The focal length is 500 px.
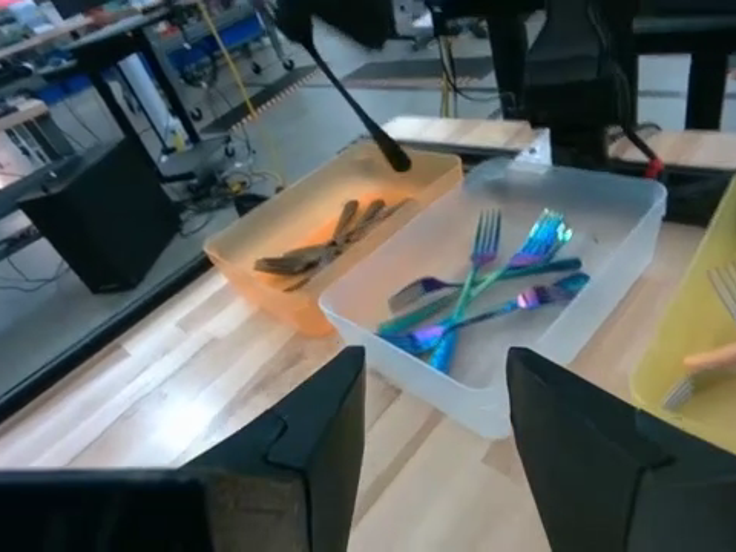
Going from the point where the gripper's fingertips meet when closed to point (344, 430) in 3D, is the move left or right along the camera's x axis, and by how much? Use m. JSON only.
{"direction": "left", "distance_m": 0.019}

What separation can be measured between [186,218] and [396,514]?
298.7 cm

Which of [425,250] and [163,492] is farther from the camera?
[425,250]

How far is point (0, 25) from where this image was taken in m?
4.51

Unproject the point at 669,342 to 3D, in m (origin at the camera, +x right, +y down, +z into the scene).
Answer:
(0.193, 0.043, 0.306)

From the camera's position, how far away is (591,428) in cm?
6.8

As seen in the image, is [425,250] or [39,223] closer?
[425,250]

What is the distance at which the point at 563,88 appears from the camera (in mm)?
439

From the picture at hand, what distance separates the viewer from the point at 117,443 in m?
0.46

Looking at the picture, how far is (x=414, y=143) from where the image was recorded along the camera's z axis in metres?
0.75

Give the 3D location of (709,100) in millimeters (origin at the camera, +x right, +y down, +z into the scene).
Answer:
(815, -420, 1140)

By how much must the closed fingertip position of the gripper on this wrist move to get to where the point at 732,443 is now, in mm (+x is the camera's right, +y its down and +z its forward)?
(164, 63, 124)

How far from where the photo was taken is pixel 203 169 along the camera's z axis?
10.846ft

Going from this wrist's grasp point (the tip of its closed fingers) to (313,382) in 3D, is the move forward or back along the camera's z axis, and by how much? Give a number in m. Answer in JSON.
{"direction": "back", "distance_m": 0.023}

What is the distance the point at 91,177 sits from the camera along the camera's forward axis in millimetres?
2386

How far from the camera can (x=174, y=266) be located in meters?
2.63

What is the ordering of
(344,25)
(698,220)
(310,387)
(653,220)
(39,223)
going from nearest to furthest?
(310,387), (344,25), (653,220), (698,220), (39,223)

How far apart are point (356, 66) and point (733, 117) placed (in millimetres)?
3355

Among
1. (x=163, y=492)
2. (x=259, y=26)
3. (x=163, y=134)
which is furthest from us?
(x=259, y=26)

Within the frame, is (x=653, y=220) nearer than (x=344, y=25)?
No

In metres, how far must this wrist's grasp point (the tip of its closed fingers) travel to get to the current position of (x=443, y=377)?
0.22

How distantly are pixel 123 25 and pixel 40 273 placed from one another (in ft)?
5.00

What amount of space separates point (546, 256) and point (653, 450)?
41.4 cm

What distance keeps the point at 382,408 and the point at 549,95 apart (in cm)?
31.9

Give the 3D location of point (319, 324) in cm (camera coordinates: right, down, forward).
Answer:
(-4.5, 4.6, 47.3)

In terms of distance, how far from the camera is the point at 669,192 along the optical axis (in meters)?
0.45

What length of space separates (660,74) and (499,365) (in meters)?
2.40
